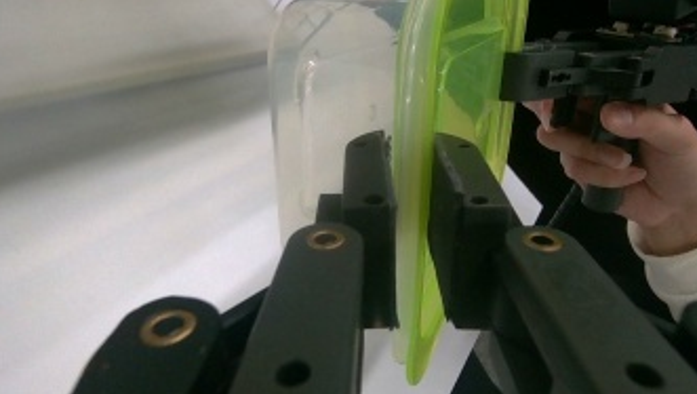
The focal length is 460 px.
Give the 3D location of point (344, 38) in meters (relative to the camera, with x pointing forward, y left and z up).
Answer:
(0.139, 0.001, 0.048)

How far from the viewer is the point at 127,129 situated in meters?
0.287

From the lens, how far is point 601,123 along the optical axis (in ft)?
0.854

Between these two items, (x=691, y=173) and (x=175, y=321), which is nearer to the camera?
(x=175, y=321)

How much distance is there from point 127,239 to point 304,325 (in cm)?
22.7

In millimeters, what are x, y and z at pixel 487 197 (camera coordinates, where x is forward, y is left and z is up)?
(82, -25, 0)

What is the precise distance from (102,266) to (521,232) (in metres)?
0.224

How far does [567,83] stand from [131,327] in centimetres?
22.5

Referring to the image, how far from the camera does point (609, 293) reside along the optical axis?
61 mm

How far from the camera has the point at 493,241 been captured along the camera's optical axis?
80 mm

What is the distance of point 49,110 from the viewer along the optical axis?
10.37 inches

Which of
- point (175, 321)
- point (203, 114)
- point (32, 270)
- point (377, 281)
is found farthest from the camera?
point (203, 114)

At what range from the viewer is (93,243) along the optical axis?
242mm

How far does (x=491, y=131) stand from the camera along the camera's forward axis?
8.71 inches

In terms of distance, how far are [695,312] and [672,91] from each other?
22.4 centimetres

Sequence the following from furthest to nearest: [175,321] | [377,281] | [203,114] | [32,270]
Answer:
1. [203,114]
2. [32,270]
3. [377,281]
4. [175,321]

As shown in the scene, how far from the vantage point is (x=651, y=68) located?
215 millimetres

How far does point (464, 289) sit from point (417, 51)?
0.165ft

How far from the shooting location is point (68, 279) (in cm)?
22.7

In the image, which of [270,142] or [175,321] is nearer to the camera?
[175,321]

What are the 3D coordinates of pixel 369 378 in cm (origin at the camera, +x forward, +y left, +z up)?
(29.7, -1.4, -11.6)

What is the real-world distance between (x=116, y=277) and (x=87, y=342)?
0.112ft

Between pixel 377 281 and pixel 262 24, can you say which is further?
pixel 262 24
